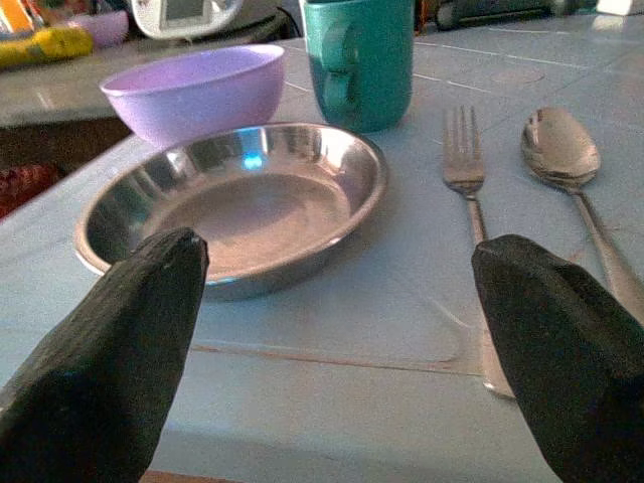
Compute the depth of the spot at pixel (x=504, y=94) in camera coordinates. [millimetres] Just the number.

343

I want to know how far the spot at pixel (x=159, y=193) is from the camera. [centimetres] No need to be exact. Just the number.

25

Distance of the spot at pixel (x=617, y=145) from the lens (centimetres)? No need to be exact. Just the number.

24

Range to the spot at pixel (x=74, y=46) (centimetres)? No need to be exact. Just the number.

89

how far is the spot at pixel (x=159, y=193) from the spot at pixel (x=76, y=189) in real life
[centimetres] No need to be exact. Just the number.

10

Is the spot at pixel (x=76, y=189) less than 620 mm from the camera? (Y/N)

Y

